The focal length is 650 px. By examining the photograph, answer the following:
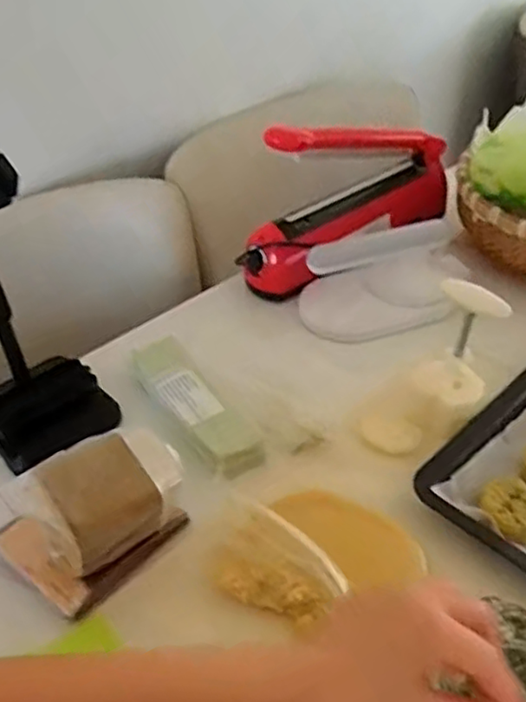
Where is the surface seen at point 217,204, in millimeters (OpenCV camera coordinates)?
(-74, -218, 1053)

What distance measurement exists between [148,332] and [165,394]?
5.66 inches

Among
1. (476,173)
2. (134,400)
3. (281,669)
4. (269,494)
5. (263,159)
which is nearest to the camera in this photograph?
(281,669)

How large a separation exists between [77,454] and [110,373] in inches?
9.82

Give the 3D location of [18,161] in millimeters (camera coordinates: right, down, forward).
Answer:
(-295, -220, 806)

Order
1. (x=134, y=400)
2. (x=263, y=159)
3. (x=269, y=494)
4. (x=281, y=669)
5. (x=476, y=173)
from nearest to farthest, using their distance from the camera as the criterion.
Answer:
(x=281, y=669) → (x=269, y=494) → (x=134, y=400) → (x=476, y=173) → (x=263, y=159)

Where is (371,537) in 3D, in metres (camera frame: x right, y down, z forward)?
(0.088, 0.155, 0.522)

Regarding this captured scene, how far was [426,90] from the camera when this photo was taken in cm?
134.6

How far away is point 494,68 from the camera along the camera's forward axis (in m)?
1.352

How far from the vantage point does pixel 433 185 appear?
0.902 metres

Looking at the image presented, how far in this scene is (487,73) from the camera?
135.6 centimetres

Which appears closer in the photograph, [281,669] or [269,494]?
[281,669]

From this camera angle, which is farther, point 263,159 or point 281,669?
point 263,159

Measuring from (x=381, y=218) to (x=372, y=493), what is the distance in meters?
0.381

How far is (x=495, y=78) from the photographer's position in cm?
136.6

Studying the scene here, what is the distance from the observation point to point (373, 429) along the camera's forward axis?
615mm

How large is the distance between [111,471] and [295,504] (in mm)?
158

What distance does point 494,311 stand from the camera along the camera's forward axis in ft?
1.873

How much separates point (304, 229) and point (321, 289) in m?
0.073

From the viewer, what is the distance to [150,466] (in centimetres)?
49.9

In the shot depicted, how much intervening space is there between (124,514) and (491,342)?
524 millimetres

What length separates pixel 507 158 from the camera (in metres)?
0.757
